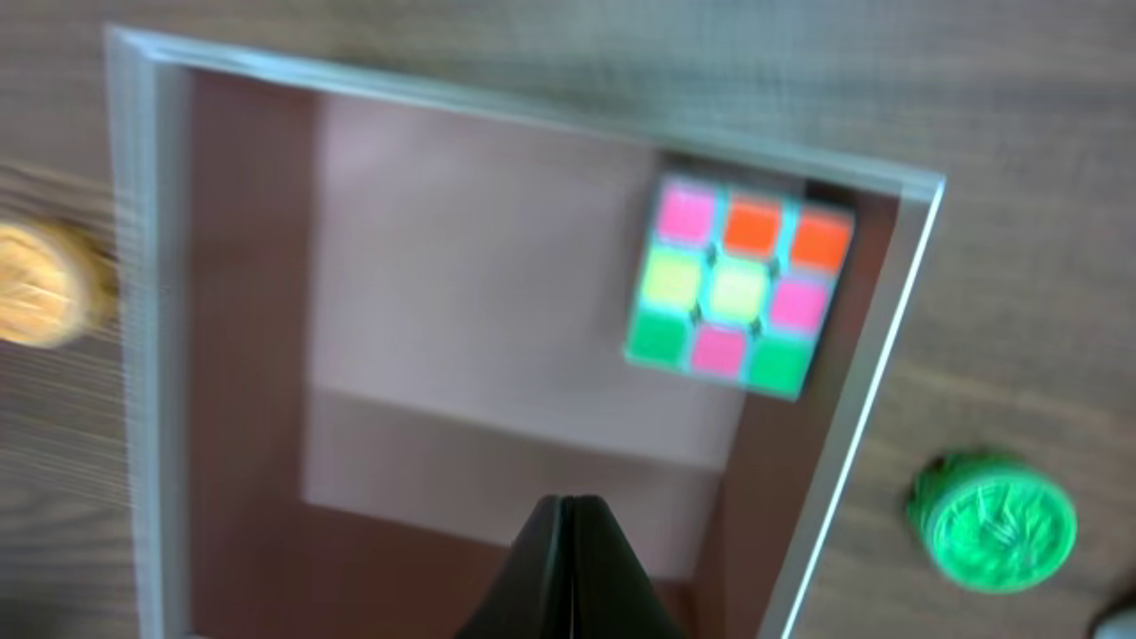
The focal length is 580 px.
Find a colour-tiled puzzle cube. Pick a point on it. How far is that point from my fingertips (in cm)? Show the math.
Where the fingertips would meet: pixel (561, 529), depth ≈ 9.5 cm
Colour-tiled puzzle cube: pixel (742, 260), depth ≈ 16.5 cm
Ahead = object depth - fingertip depth = 16.5 - 9.5 = 7.0 cm
Right of the fingertips ≈ 5.2 cm
Down from the fingertips ≈ -5.1 cm
Straight-line distance = √(ahead² + right² + down²) = √(7.0² + 5.2² + (-5.1)²) = 10.1 cm
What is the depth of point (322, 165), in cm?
22.9
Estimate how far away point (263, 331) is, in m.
0.212
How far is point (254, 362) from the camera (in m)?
0.210
